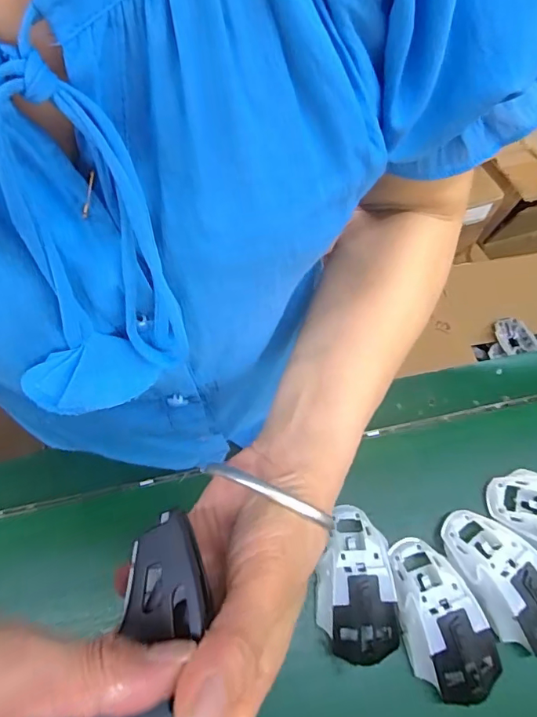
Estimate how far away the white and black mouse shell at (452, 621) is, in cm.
39.0
